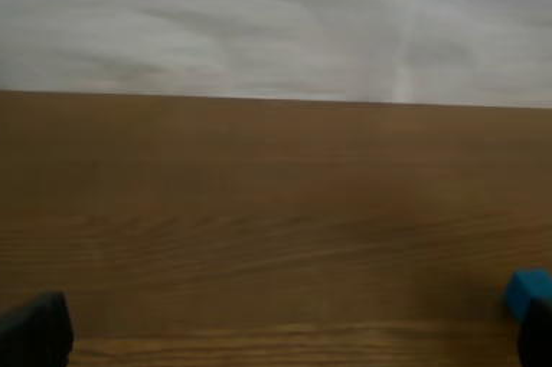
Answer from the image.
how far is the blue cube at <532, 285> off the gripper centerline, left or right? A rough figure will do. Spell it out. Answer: Right by sixteen centimetres.
